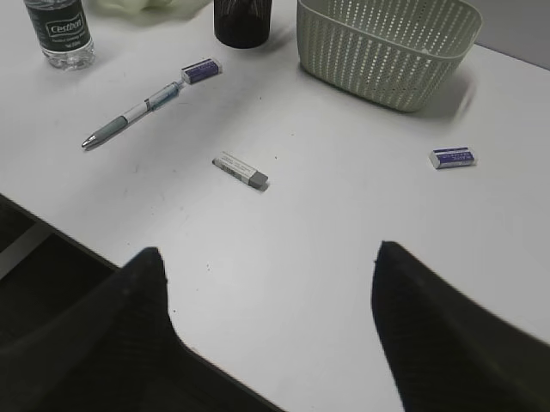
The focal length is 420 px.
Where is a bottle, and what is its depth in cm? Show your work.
Location: (60, 23)
Opposite edges: (39, 38), (87, 25)
Apparent size = √((87 - 39)² + (38 - 25)²) = 50 px
Actual size ≈ 5.5 cm
Distance from the camera = focal length · actual size / apparent size = 420 · 5.5 / 50 = 46.2 cm
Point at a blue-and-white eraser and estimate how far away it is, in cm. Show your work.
Location: (459, 156)
Opposite edges: (431, 159), (474, 155)
Apparent size = √((474 - 431)² + (159 - 155)²) = 43 px
Actual size ≈ 4.8 cm
Distance from the camera = focal length · actual size / apparent size = 420 · 4.8 / 43 = 46.9 cm
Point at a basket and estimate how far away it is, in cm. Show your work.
Location: (388, 51)
Opposite edges: (300, 55), (464, 55)
Apparent size = 464 - 300 = 164 px
Actual size ≈ 18.9 cm
Distance from the camera = focal length · actual size / apparent size = 420 · 18.9 / 164 = 48.4 cm
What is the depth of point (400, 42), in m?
0.59
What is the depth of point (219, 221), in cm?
39.9
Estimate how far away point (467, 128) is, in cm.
51.3
